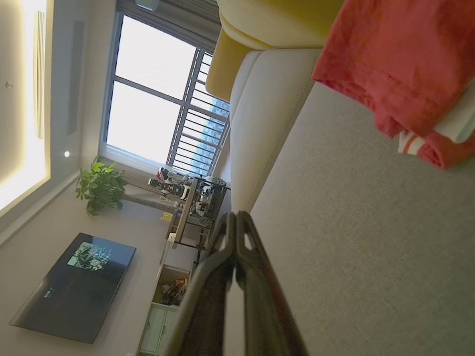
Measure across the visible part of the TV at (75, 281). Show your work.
Physical size ~ 101.3 cm
Endpoints: (51, 334), (95, 237)
Size in pixels = sqrt((95 - 51)**2 + (334 - 237)**2) = 107 px
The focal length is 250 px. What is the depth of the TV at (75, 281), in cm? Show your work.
Distance = focal length * physical size / size in pixels = 250 * 101.3 / 107 = 236.7 cm
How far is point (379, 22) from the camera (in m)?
0.166
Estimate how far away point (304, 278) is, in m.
0.245
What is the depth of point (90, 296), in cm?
237.2
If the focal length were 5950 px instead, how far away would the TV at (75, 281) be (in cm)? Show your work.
Distance = focal length * physical size / size in pixels = 5950 * 101.3 / 107 = 5633.0 cm
